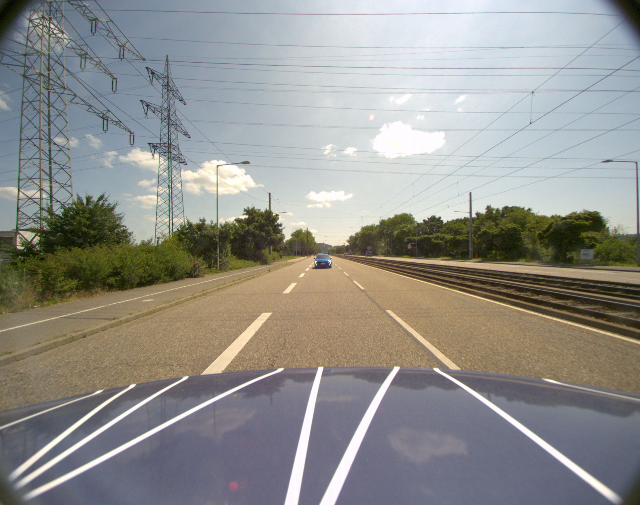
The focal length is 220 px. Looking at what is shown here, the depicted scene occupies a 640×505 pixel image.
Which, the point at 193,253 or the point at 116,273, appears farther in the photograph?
the point at 193,253

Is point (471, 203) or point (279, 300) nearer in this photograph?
point (279, 300)

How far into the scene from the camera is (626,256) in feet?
72.6

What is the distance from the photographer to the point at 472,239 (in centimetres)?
3811

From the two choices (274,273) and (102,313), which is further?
(274,273)

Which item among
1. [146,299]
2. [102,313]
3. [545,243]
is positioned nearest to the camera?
[102,313]

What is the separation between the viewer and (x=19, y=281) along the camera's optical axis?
7.03 meters

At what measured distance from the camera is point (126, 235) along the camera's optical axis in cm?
1936

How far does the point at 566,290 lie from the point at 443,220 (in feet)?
220

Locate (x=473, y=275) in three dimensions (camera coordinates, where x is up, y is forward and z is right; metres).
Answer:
(-1.26, 13.53, 9.17)

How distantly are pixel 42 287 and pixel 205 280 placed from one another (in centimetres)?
676

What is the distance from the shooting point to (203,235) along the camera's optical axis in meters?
16.6

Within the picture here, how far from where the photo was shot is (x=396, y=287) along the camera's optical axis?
33.8 feet

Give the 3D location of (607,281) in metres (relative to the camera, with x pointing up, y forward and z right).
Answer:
(-1.30, 10.93, 13.89)

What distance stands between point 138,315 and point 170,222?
6064 centimetres

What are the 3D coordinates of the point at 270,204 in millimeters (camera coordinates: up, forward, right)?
(8390, 37130, -8311)

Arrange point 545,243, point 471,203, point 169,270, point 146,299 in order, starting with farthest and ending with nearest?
point 471,203
point 545,243
point 169,270
point 146,299

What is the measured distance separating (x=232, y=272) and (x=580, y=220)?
32711 mm

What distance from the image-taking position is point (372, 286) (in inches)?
418

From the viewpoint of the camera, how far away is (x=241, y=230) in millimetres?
27098

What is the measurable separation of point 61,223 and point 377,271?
23.7m

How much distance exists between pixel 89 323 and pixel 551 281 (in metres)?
17.9

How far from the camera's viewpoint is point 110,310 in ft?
21.5
